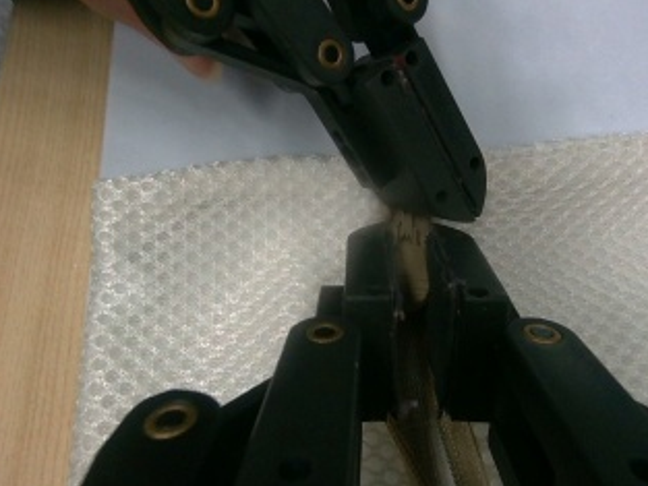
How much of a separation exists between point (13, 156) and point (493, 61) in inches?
6.26

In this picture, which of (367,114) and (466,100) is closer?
(367,114)

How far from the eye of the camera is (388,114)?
8.3 cm

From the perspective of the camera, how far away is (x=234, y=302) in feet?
0.370

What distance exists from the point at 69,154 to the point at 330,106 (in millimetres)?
110

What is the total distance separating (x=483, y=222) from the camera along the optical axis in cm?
11.7

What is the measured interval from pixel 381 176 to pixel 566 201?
58 millimetres

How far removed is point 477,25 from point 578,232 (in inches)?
3.00

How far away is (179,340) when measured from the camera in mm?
110

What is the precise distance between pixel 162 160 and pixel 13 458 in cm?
8.8

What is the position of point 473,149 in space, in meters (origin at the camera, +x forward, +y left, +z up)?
(0.093, -0.032, 0.020)

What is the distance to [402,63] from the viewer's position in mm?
83

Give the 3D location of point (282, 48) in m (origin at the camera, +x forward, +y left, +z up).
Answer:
(0.077, 0.007, 0.033)

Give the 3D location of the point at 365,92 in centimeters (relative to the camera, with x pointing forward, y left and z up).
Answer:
(8.2, -0.8, 2.8)

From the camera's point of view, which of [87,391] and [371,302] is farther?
[87,391]

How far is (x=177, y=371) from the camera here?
0.108m

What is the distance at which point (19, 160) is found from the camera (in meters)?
0.155

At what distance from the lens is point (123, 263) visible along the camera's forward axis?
4.42 inches

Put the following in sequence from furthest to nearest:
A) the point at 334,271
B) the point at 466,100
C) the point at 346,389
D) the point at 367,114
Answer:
the point at 466,100, the point at 334,271, the point at 367,114, the point at 346,389

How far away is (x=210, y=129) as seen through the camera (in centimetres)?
13.5

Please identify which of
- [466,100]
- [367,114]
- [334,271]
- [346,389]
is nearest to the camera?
[346,389]

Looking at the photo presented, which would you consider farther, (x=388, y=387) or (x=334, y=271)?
(x=334, y=271)

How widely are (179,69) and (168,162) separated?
0.033 m
